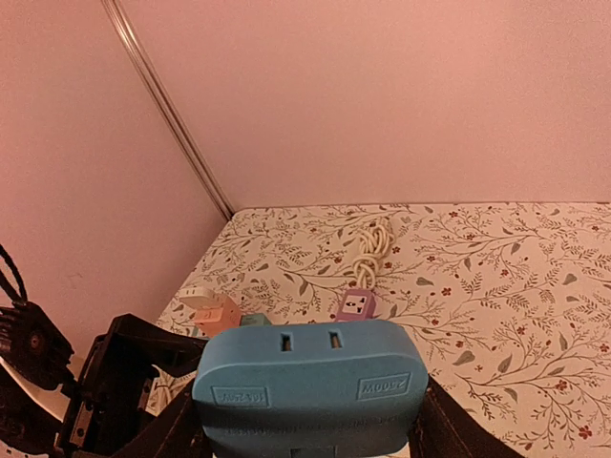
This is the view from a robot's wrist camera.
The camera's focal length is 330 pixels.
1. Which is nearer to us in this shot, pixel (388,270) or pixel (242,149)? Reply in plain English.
Pretty sure it's pixel (388,270).
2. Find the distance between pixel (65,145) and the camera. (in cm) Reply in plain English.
I'd say 55.0 centimetres.
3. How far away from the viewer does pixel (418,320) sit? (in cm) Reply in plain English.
The camera is 47.8 centimetres from pixel (418,320).
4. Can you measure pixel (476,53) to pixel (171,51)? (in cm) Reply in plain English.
~65.0 centimetres
